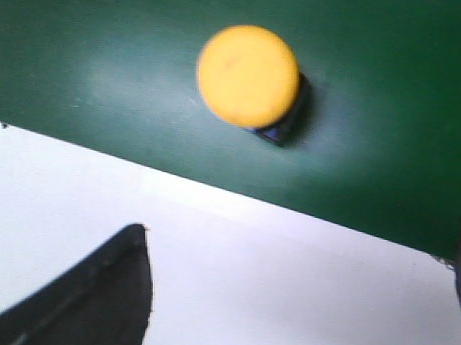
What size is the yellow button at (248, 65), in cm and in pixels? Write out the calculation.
Actual size ≈ 3.5 cm
Opposite edges: (248, 26), (248, 127)
Size in pixels = 127 - 26 = 101 px
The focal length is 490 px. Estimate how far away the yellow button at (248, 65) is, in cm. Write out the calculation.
Depth = focal length * actual size / size in pixels = 490 * 3.5 / 101 = 17.0 cm
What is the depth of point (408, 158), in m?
0.25
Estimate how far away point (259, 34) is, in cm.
16.9
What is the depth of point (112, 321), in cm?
9.1
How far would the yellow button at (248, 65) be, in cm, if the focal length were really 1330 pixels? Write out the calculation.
Depth = focal length * actual size / size in pixels = 1330 * 3.5 / 101 = 46.1 cm
